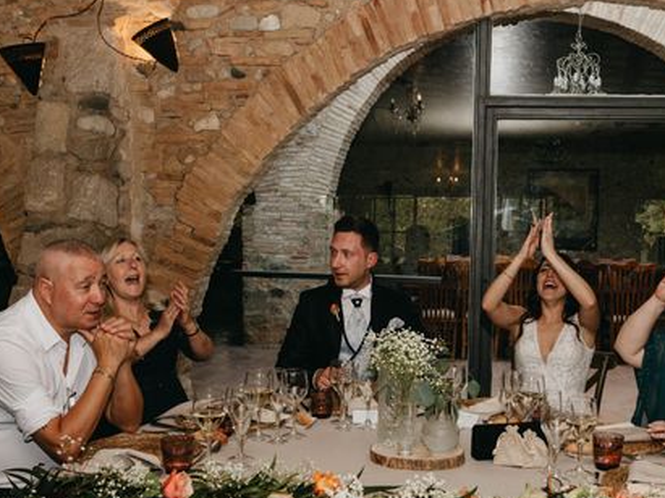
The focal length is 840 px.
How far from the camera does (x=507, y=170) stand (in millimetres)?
5028

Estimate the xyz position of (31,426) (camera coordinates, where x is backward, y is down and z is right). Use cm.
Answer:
(-250, 52, -87)

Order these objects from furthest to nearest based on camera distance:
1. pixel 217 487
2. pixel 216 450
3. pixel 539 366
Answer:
pixel 539 366 > pixel 216 450 > pixel 217 487

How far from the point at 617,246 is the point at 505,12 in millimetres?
1629

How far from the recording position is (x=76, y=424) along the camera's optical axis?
2505mm

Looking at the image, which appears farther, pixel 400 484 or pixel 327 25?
pixel 327 25

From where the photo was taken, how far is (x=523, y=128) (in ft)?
16.5

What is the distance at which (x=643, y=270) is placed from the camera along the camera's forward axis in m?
5.19

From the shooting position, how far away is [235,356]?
9350mm

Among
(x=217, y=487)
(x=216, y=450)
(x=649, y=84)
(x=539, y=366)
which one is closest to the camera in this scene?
(x=217, y=487)

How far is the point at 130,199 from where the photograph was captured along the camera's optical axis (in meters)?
5.16

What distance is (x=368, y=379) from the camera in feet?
9.63

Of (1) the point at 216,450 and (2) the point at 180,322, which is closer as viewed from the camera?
(1) the point at 216,450

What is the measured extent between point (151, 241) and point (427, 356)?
3281 millimetres

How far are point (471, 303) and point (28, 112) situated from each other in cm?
304

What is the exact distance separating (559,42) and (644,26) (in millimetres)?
582

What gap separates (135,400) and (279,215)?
6864mm

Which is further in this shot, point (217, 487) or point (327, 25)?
point (327, 25)

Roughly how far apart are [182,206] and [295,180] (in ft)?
14.7

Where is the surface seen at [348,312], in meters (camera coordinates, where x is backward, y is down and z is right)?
(-4.09, 0.31, 0.08)

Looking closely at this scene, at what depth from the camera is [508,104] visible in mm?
4899

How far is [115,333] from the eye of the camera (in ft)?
8.82

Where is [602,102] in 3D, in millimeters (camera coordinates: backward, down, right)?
(-4829, -858, 1582)
